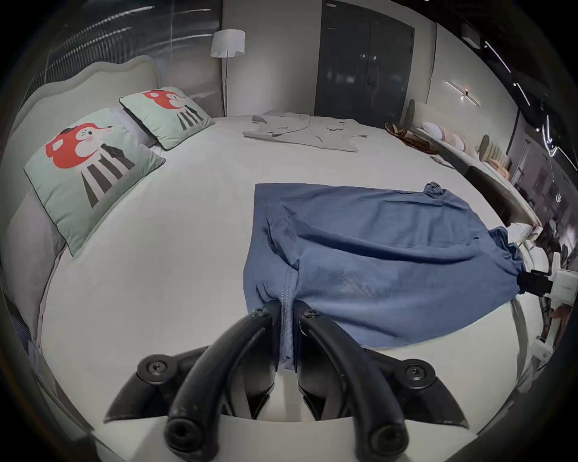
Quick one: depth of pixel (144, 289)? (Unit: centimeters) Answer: Around 17 centimeters.
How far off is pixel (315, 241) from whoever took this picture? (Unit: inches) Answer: Around 9 inches.
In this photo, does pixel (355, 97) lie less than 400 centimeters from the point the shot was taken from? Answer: Yes.
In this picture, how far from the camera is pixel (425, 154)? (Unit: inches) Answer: Around 27 inches.
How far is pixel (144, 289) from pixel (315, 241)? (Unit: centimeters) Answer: Around 26 centimeters.
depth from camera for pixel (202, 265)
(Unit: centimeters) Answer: Around 21 centimeters.
